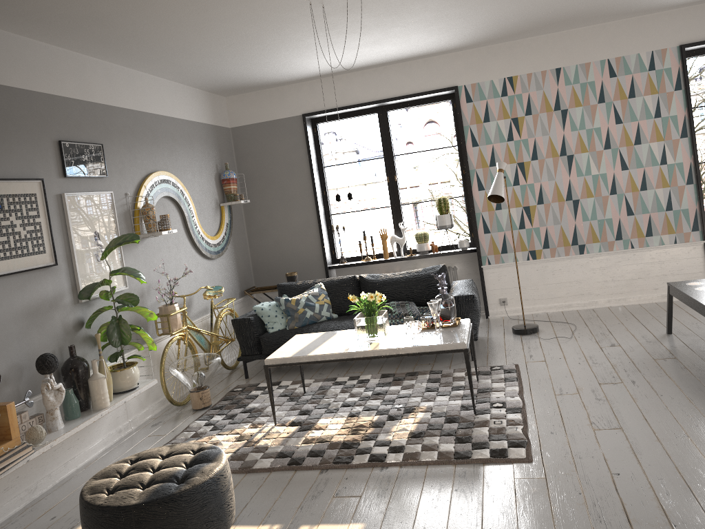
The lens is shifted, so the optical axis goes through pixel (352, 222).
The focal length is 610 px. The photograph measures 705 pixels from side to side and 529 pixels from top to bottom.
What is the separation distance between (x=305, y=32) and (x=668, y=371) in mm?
3858

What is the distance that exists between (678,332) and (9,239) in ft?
17.3

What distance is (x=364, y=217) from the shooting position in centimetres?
3880

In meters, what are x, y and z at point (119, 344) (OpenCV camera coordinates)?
(-1.67, 0.87, 4.36)

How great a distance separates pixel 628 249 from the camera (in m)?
6.51

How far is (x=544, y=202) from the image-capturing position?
6677mm

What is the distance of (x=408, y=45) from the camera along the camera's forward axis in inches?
242

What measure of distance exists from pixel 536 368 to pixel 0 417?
3.74 m

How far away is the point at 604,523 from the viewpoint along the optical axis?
2651mm

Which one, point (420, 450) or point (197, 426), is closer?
point (420, 450)

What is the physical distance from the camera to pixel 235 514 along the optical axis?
126 inches

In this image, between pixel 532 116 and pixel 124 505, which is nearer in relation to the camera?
pixel 124 505

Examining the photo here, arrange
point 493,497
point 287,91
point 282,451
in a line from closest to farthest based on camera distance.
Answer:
point 493,497 → point 282,451 → point 287,91

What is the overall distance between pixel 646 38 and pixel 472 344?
3.91 meters

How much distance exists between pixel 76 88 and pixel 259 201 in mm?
2993

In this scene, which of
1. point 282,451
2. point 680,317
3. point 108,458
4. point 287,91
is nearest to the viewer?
point 282,451

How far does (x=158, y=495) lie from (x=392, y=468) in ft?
4.34

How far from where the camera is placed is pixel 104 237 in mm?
4783

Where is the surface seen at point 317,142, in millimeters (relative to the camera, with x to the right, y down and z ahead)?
(-431, -980, 7411)

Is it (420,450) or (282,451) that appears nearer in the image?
(420,450)

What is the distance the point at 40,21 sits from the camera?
3999 mm

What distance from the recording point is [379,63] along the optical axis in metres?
6.76

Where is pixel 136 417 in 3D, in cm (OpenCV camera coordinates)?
(-173, 156, 488)
